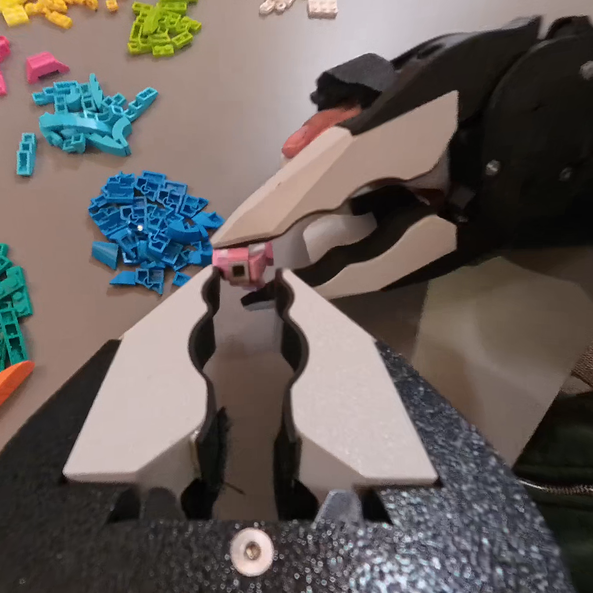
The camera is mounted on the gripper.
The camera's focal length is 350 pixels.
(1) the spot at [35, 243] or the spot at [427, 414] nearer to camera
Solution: the spot at [427, 414]
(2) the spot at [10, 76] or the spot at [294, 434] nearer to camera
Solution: the spot at [294, 434]
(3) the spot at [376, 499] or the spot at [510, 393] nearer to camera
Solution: the spot at [376, 499]
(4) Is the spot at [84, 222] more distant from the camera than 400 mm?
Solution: no
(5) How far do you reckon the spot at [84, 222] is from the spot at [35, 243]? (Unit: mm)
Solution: ~32 mm
